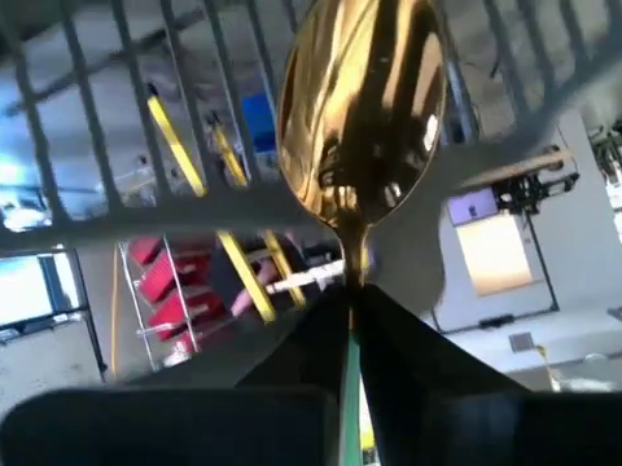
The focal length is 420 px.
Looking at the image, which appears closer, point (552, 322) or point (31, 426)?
point (31, 426)

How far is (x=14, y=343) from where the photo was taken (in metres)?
2.670

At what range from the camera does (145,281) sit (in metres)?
3.285

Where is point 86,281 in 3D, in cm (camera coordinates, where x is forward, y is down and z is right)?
(325.5, 37.4, -172.9)

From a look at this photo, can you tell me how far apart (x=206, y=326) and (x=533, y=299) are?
2535 millimetres

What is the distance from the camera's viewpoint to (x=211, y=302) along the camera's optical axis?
3540 millimetres

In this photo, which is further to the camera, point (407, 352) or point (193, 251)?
point (193, 251)

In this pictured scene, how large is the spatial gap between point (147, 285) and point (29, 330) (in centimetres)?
80.9

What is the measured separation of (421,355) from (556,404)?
3.4 cm

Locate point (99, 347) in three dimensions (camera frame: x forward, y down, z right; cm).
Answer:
(321.4, 87.1, -160.8)

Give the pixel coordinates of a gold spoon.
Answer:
[362,104]

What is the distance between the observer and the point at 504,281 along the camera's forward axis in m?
3.078

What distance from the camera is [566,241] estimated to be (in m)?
3.200

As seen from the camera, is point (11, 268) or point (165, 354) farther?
point (165, 354)

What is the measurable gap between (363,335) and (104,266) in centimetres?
364.8

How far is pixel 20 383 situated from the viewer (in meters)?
2.606

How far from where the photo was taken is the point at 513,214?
2.853 meters

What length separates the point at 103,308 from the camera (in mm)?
3275
